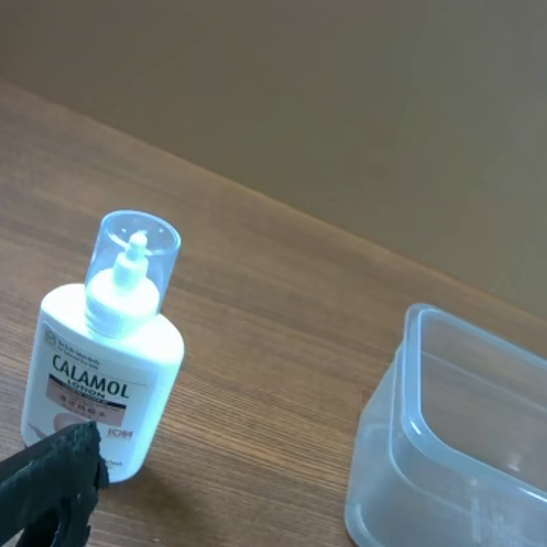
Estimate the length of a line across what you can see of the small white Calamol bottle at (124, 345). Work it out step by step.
True size ≈ 5.8 cm
Endpoints: (40, 315), (180, 366)
Size in the image = √((180 - 40)² + (366 - 315)²) = 149 px
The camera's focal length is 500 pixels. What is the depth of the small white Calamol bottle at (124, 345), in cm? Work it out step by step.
Depth = focal length · true size / size in the image = 500 · 5.8 / 149 = 19.5 cm
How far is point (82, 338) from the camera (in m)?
0.19
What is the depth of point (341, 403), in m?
0.37
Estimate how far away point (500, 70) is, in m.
0.53
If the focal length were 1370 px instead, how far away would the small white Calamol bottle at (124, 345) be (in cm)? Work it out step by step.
Depth = focal length · true size / size in the image = 1370 · 5.8 / 149 = 53.3 cm
